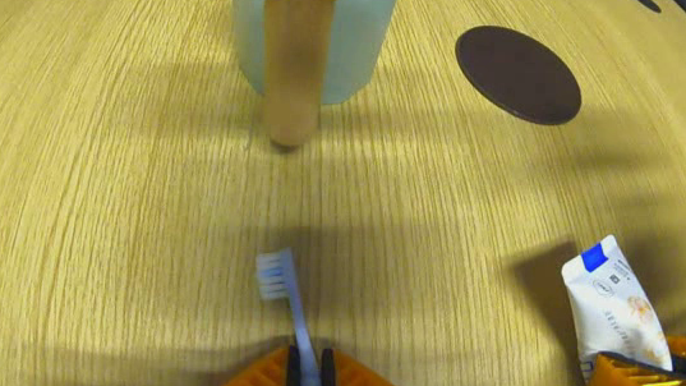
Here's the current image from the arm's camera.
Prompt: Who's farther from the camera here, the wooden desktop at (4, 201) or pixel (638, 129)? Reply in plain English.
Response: Pixel (638, 129) is deeper.

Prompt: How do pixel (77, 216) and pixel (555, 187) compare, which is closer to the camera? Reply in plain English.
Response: Pixel (77, 216) is nearer.

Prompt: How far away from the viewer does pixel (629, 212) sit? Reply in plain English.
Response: That's 20.8 cm.

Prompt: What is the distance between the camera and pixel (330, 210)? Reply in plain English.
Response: About 18.1 cm from the camera.

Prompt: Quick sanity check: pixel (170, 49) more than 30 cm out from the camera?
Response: Nope.

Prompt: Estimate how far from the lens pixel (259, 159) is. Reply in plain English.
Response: Roughly 18.7 cm.

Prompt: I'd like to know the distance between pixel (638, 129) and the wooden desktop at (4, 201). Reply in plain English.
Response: ~41.3 cm

